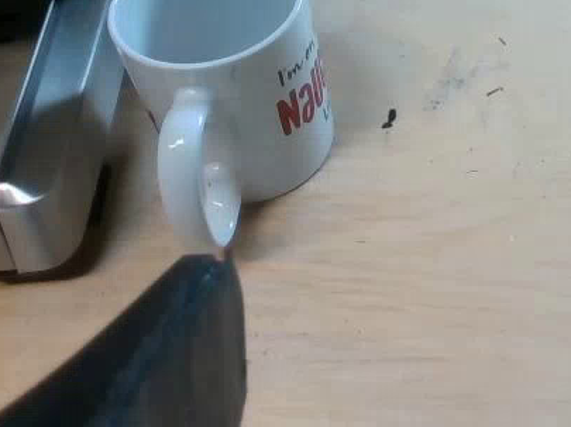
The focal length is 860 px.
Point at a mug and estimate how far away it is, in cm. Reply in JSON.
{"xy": [209, 21], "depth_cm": 41.2}
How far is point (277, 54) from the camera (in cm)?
35.0
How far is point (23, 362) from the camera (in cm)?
36.2
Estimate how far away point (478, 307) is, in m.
0.366
